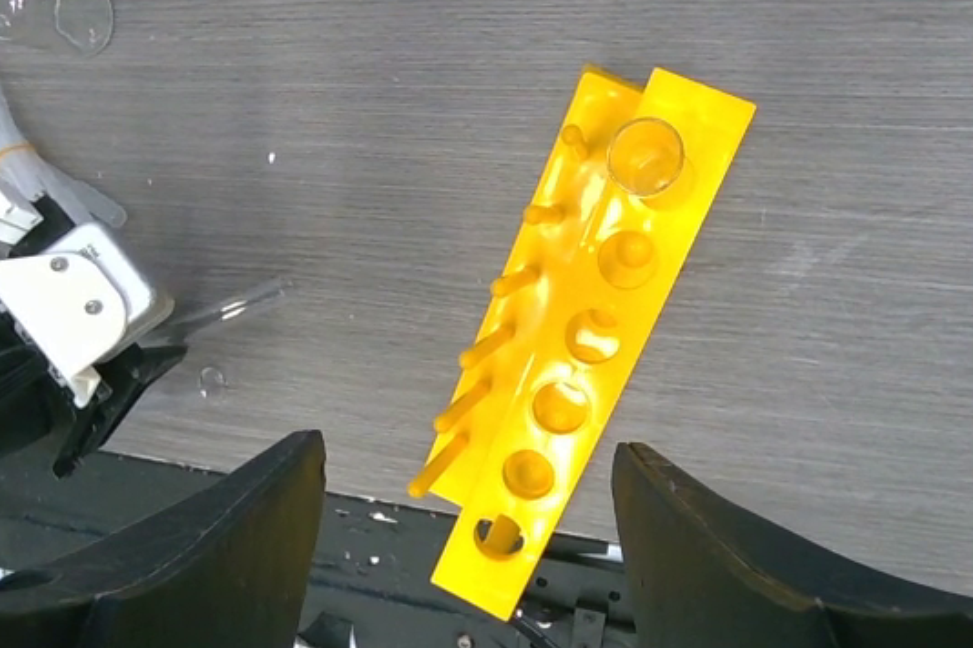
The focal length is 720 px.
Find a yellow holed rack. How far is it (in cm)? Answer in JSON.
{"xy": [640, 161], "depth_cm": 25.7}
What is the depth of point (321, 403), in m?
0.413
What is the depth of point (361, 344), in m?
0.399
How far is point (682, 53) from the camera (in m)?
0.329
